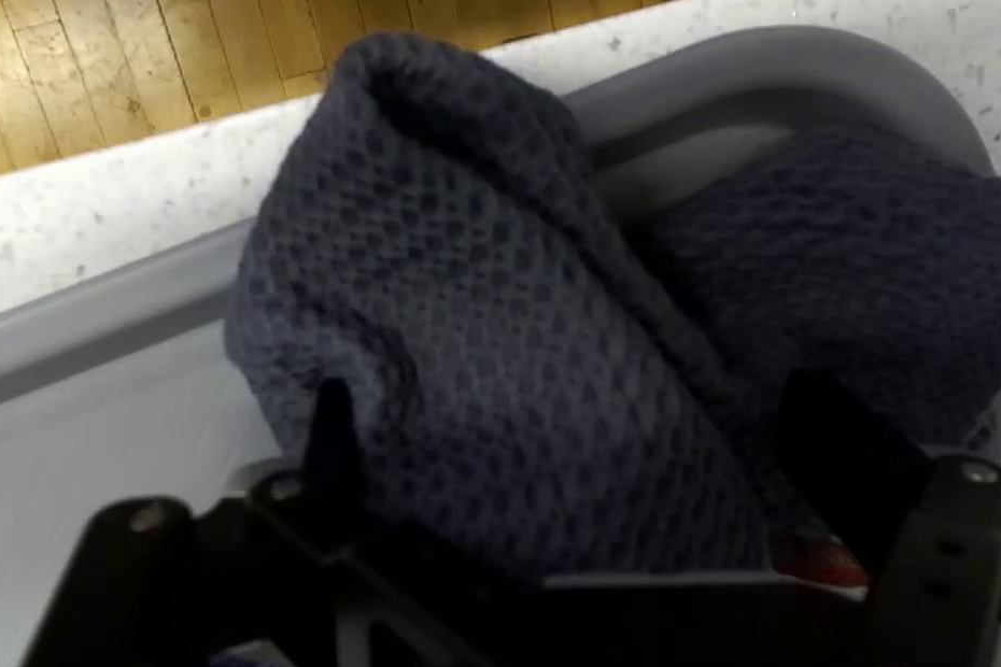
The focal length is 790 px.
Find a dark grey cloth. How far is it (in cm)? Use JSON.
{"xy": [562, 371], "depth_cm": 12.8}
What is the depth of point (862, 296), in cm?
15.4
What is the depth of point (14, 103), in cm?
96.5
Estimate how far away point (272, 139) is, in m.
0.169
